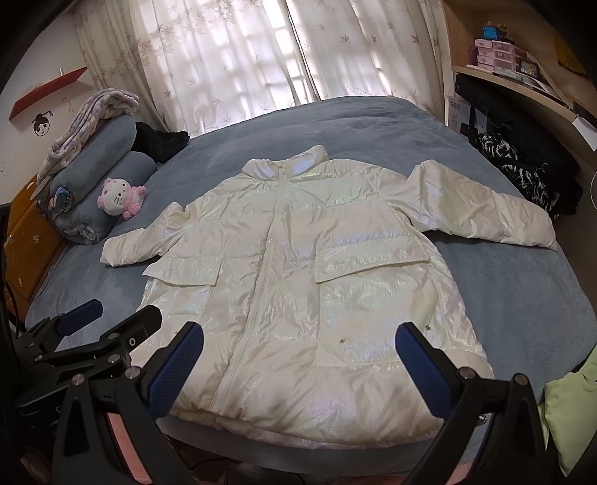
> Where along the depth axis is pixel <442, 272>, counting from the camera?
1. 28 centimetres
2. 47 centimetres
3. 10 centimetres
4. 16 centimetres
1
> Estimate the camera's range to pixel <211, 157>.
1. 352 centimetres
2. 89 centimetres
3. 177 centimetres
2
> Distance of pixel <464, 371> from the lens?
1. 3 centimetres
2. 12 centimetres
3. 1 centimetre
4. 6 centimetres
4
